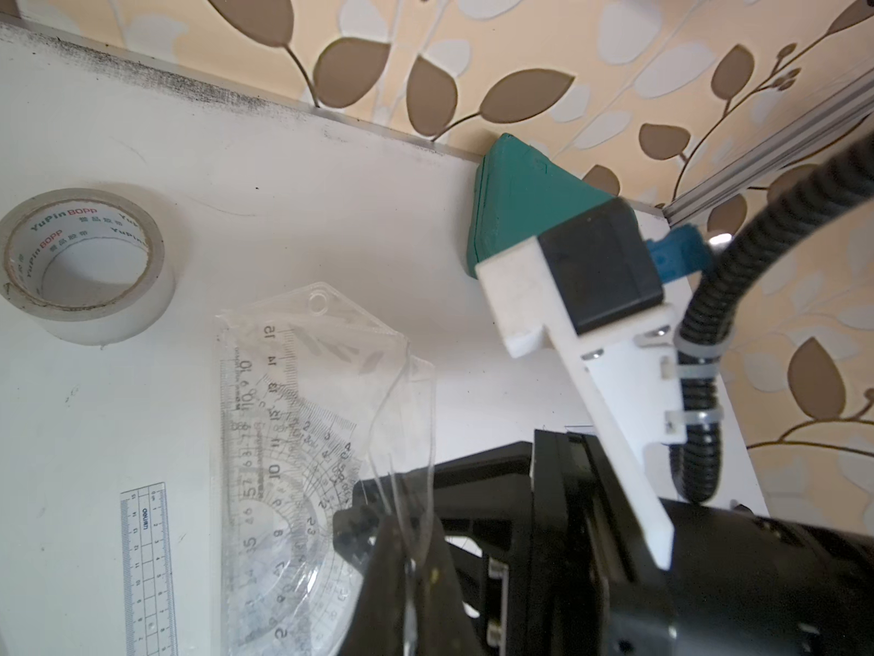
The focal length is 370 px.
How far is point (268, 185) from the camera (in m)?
0.378
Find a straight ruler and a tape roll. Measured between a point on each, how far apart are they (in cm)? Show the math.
Straight ruler: at (144, 504), depth ≈ 25.6 cm
Tape roll: at (24, 249), depth ≈ 25.1 cm
Gap across the image ≈ 18.5 cm
Depth gap = 25.6 - 25.1 = 0.5 cm
Total distance = sqrt(gap across the image^2 + depth gap^2) = sqrt(18.5^2 + 0.5^2) = 18.5 cm
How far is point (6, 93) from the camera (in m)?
0.312
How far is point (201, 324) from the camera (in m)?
0.309
